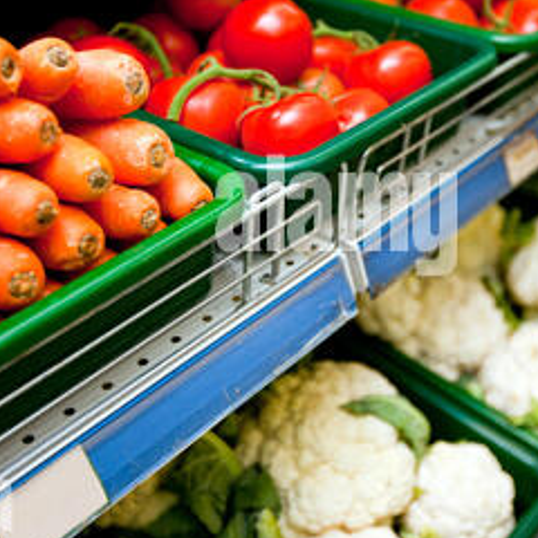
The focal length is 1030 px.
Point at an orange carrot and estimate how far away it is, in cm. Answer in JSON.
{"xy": [131, 149], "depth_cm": 60.6}
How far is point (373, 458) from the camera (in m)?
0.87
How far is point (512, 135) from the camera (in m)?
0.84
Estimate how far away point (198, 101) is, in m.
0.74
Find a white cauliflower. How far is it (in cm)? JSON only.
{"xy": [328, 451], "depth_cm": 86.8}
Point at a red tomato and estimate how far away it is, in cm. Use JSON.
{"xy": [290, 126], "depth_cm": 69.5}
